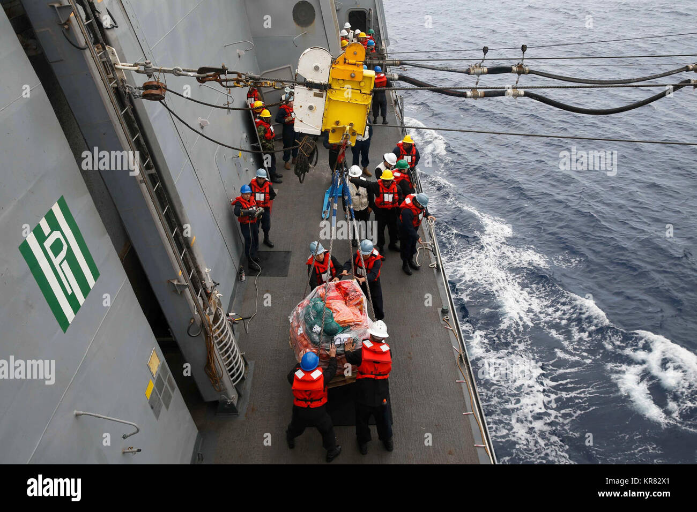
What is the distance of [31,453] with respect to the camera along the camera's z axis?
11.0 ft

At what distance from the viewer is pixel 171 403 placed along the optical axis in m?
5.70

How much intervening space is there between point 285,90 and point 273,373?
25.5ft

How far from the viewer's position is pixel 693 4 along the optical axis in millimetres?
39906

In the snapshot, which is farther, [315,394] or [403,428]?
[403,428]

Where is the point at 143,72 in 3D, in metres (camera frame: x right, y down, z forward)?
(-2.03, -1.81, 4.79)

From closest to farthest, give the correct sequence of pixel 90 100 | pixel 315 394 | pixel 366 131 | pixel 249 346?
pixel 90 100 < pixel 315 394 < pixel 249 346 < pixel 366 131

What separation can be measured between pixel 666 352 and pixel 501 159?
1161 centimetres

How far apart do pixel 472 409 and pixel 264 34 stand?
1043cm

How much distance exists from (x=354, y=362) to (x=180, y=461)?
2.40 metres

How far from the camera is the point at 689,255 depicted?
1370cm

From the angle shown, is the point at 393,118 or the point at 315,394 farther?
the point at 393,118

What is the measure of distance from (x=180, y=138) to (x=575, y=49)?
31702 mm

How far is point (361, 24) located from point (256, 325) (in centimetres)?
1498

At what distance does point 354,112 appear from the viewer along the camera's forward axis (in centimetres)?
649

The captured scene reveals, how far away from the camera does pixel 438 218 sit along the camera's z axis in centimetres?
1633

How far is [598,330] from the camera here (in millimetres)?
11414

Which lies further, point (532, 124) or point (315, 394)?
point (532, 124)

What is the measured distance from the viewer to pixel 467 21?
4366 centimetres

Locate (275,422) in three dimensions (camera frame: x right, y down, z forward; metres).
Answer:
(-1.01, 2.32, 6.74)

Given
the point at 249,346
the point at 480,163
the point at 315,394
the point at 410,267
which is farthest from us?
the point at 480,163

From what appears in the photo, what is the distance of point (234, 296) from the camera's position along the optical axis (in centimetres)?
877

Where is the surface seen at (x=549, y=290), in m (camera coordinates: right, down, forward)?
(5.29, 0.91, 12.77)
